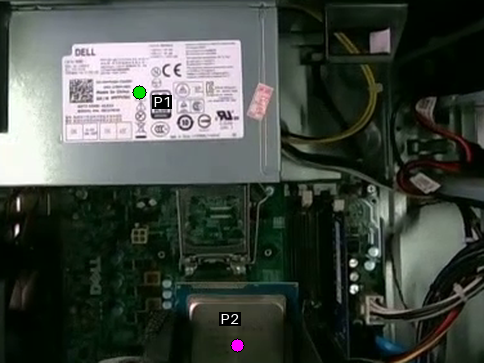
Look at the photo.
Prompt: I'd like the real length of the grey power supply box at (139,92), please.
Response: 0.12 meters.

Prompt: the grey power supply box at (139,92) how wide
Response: 0.08 meters.

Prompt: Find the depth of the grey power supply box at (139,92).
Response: 0.22 meters.

